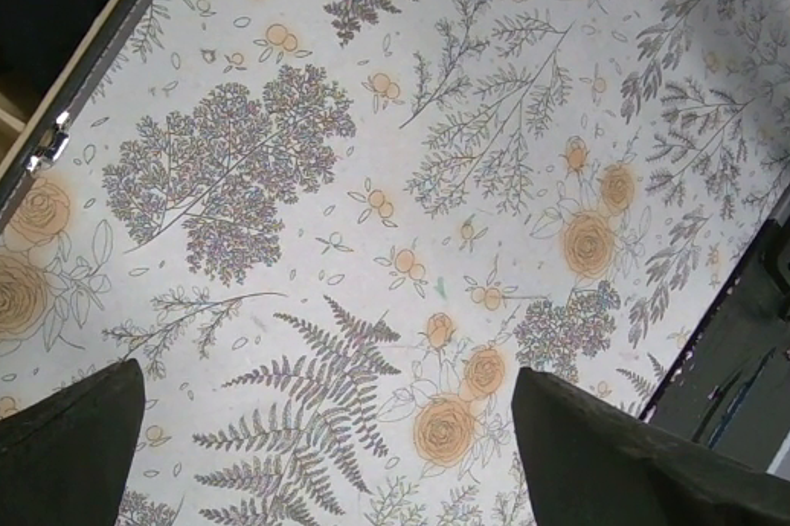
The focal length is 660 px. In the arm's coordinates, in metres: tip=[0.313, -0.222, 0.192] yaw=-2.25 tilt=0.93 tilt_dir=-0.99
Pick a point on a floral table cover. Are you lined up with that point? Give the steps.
Floral table cover: at (444, 137)
Going straight down, the gripper lands at: (192, 342)
Error right in the image ≈ 0.137 m
Error up in the image ≈ 0.111 m
Image right, in the arm's axes = (cos(yaw), sin(yaw)) = (cos(-2.25), sin(-2.25)) = (-0.628, -0.778)
Image up, in the arm's axes = (-sin(yaw), cos(yaw)) = (0.778, -0.628)
Move = error right × image right + error up × image up = 0.137 × (-0.628, -0.778) + 0.111 × (0.778, -0.628) = (0.000, -0.176) m
Target = tip + move = (0.313, -0.222) + (0.000, -0.176) = (0.313, -0.398) m
Distance to move = √(0.000² + (-0.176)²) = 0.176 m
Lined up (within 0.02 m)? 0.176 ≥ 0.02, so no
